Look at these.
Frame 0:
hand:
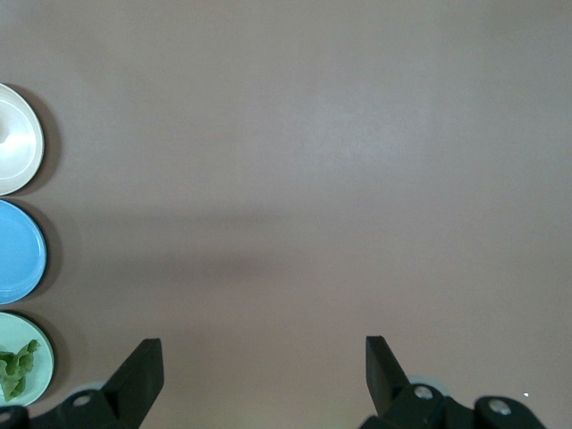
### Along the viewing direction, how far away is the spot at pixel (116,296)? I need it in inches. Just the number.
26

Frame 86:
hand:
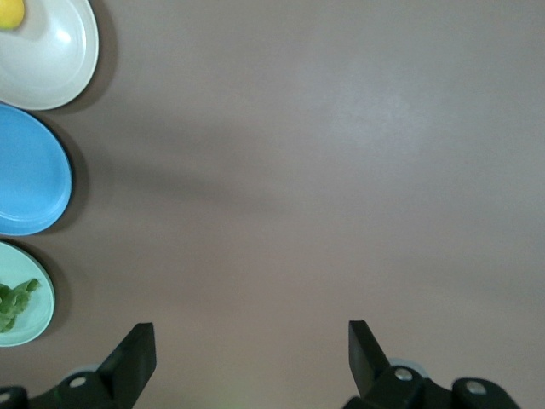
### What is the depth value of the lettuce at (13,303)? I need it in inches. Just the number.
21

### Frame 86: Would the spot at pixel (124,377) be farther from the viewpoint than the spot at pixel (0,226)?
no

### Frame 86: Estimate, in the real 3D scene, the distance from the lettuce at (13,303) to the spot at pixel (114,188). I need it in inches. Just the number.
10

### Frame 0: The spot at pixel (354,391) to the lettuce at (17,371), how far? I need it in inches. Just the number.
25

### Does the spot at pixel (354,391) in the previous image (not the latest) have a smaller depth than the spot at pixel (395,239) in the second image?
no

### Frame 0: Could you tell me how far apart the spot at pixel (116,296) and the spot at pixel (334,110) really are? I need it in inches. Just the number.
21

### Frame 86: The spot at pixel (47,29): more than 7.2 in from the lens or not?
yes

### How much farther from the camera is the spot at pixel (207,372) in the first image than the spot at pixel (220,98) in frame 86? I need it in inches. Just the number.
7

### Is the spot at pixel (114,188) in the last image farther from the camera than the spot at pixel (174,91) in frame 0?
no

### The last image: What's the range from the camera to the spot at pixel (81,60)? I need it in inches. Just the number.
18

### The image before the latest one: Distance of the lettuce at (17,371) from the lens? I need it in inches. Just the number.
25

